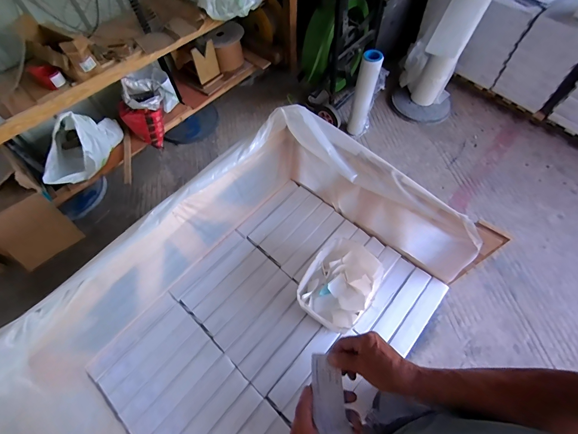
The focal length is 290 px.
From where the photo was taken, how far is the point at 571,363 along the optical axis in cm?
138.0

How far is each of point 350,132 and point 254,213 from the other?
116.0 cm

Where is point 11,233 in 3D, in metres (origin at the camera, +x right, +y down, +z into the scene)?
(-1.304, 0.076, 1.343)

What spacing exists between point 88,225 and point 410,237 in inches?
68.61

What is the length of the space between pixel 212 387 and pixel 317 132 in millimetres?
833

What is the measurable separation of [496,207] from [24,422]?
2.168 metres

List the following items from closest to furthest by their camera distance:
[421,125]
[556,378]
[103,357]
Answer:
[556,378], [103,357], [421,125]

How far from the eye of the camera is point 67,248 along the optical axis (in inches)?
57.56

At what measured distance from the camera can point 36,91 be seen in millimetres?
1228

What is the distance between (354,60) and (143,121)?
1.400 meters

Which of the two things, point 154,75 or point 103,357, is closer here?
point 103,357

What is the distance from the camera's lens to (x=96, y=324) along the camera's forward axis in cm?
83.0

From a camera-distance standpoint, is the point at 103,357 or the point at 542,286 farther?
the point at 542,286

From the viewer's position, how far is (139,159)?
69.17 inches

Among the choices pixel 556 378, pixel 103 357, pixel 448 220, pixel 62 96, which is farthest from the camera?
pixel 62 96

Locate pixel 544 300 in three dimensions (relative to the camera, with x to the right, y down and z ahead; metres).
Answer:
(1.303, 0.426, 1.457)

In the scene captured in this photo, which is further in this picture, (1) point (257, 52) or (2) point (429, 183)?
(1) point (257, 52)

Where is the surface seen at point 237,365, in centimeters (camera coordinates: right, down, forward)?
(-15.9, 45.9, 88.4)

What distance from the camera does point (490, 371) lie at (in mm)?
385

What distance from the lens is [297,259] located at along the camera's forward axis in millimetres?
1052

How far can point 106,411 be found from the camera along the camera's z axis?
81.3cm

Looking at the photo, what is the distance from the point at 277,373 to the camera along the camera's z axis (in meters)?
0.875

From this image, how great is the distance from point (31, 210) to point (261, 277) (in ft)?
3.945
